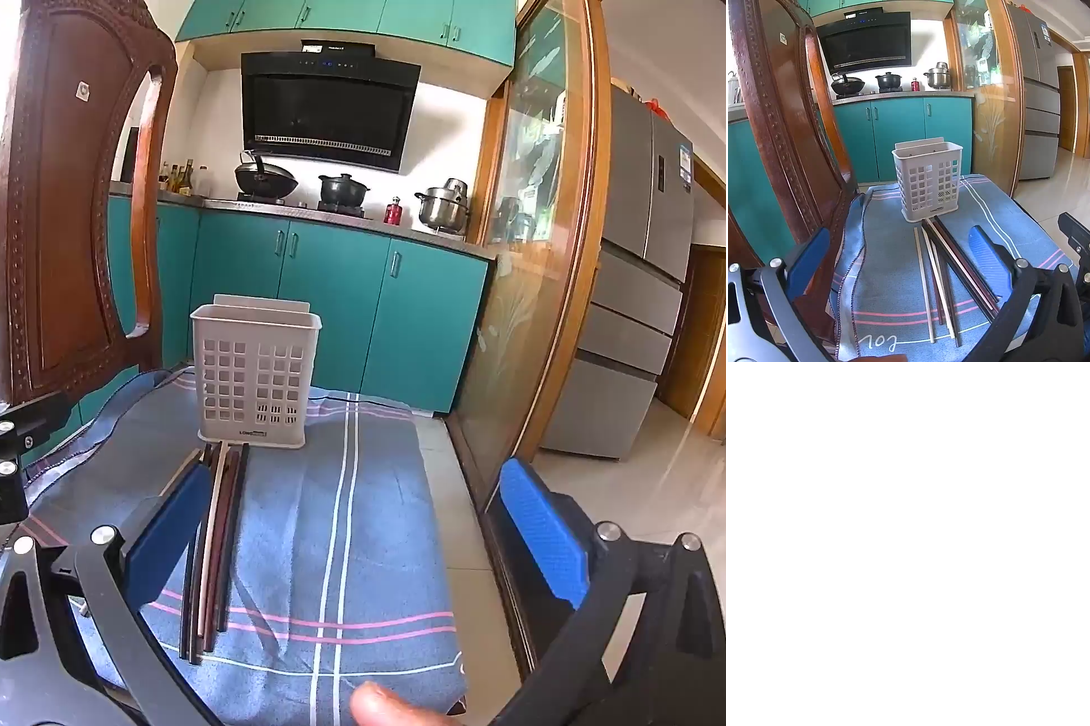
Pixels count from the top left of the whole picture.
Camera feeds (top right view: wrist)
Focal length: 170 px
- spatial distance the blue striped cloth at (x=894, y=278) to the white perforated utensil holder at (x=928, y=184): 19.9 cm.
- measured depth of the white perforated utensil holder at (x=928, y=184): 35.8 cm.
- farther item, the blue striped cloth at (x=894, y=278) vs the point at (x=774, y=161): The blue striped cloth at (x=894, y=278).
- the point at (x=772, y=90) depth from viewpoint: 13.7 cm.
